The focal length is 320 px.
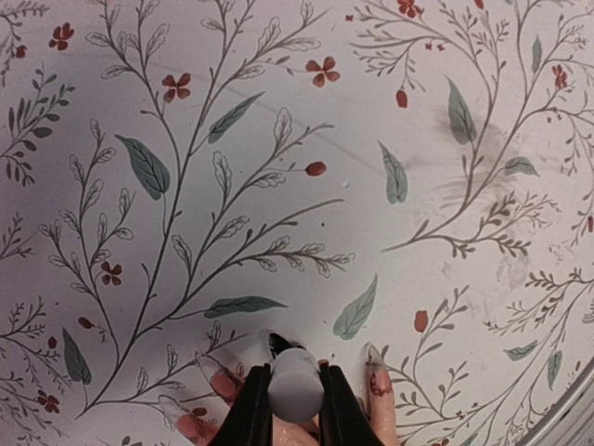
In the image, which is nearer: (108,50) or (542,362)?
(108,50)

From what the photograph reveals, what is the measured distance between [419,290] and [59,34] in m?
0.219

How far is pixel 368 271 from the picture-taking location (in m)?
0.131

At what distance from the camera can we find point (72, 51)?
11.5 cm

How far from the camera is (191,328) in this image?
12.9 cm

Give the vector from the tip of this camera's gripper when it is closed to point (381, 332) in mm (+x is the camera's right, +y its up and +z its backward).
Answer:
(39, 1, -40)

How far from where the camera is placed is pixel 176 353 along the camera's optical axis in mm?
130

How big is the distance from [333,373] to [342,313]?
51mm

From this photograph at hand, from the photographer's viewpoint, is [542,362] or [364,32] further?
[542,362]

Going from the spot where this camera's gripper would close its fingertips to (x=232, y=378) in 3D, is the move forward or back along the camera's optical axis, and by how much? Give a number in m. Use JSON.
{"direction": "forward", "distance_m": 0.026}

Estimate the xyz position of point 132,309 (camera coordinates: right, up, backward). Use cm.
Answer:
(-7.4, -4.1, -12.7)

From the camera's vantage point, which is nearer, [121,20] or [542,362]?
[121,20]

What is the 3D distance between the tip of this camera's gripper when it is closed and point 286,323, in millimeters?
38

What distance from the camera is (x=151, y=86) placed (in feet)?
0.392

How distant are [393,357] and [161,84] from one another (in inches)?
6.38

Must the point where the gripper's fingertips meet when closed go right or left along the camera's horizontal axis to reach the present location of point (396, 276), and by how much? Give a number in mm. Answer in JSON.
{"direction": "right", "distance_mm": 44}

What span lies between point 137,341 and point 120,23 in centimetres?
15.1

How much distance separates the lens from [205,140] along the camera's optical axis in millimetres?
123

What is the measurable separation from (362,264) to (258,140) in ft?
0.218

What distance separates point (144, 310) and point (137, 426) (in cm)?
7.4

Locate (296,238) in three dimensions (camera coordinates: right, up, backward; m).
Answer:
(0.001, -0.008, -0.128)

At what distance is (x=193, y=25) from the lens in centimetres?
11.8

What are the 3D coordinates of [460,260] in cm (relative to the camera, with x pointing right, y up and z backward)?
(7.7, -1.9, -13.2)

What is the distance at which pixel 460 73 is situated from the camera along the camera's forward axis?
0.411 feet

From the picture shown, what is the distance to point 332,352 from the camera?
133 mm
